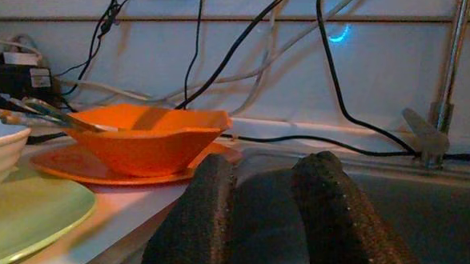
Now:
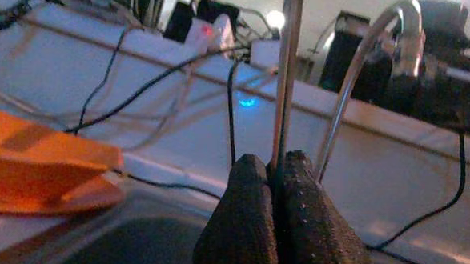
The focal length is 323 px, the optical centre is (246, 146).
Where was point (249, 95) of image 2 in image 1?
[342, 24]
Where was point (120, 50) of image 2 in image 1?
[202, 18]
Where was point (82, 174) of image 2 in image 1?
[201, 140]
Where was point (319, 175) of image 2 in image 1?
[446, 92]
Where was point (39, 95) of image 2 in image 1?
[147, 83]
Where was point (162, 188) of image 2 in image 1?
[273, 143]
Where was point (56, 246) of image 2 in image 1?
hidden
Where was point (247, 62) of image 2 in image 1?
out of view
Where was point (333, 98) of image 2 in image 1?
out of view
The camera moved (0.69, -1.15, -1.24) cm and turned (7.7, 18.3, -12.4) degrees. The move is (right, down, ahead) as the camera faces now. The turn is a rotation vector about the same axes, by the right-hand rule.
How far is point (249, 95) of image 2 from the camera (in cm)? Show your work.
In image 1: (342, 24)
Lens distortion: small
With the camera's turn undone = (342, 24) rotated by (-7.7, -18.3, 12.4) degrees = (253, 87)
Shift in y = 87 − 95 = -8 px, too small to triangulate
Depth by eye ≈ 51.4 cm
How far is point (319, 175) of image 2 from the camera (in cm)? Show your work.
In image 1: (446, 92)
Lens distortion: small
With the camera's turn undone = (446, 92) rotated by (-7.7, -18.3, 12.4) degrees = (325, 168)
Shift in y = 168 − 175 = -7 px, too small to triangulate
Depth by eye ≈ 47.1 cm
